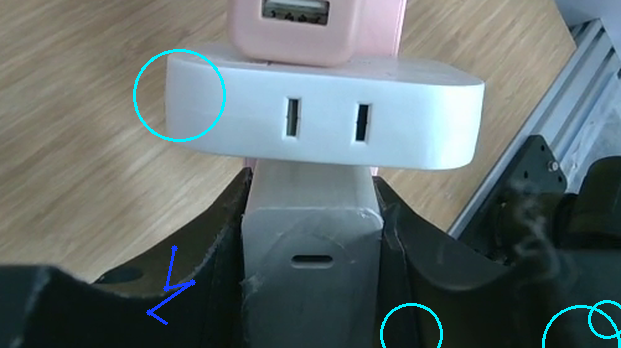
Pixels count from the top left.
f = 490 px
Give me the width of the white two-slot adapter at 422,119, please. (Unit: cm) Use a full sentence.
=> The true width of the white two-slot adapter at 422,119 is 1.8 centimetres.
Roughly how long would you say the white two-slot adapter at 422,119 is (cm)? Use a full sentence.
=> The longest visible dimension of the white two-slot adapter at 422,119 is 6.2 centimetres.
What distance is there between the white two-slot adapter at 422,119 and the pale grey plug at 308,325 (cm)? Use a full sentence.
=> The white two-slot adapter at 422,119 and the pale grey plug at 308,325 sit about 5.3 centimetres from each other.
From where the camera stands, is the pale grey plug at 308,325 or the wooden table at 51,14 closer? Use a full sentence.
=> Comparing the pale grey plug at 308,325 with the wooden table at 51,14, the nearer to the camera is the pale grey plug.
